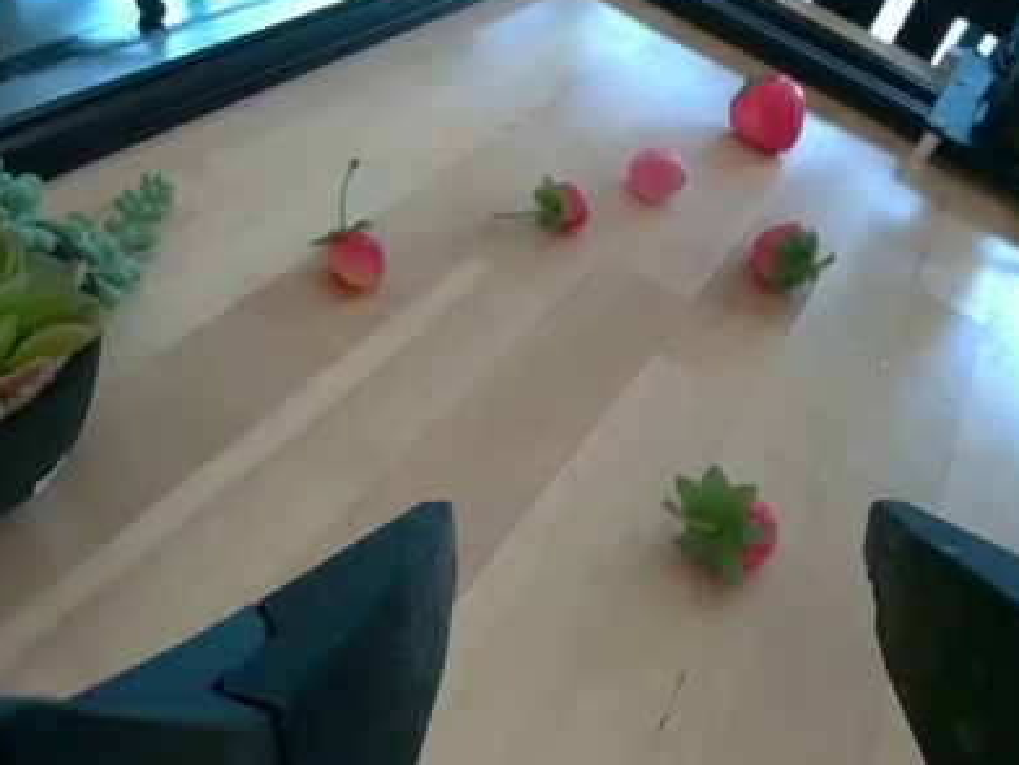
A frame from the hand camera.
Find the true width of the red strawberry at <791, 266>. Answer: 3.6 centimetres
